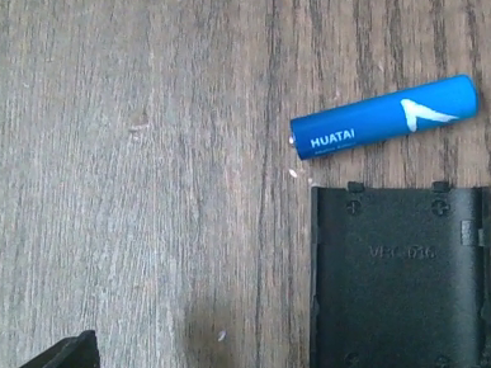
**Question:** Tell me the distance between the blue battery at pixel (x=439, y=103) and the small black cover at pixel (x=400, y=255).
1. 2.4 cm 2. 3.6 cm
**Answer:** 2. 3.6 cm

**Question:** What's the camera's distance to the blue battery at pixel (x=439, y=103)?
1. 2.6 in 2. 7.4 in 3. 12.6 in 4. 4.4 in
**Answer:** 4. 4.4 in

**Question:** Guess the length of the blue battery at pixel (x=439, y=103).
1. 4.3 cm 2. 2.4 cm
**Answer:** 1. 4.3 cm

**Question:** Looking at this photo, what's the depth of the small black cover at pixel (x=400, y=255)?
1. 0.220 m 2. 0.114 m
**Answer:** 2. 0.114 m

